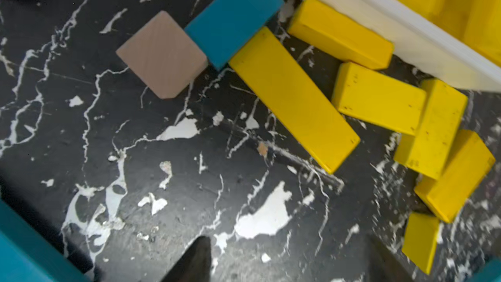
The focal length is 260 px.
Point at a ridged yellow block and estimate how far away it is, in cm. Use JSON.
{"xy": [321, 25], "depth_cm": 14.0}
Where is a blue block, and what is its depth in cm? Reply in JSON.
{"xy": [248, 3], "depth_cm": 13.4}
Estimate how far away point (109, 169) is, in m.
0.144
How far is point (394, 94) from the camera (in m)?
0.168
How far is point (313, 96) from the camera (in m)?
0.156
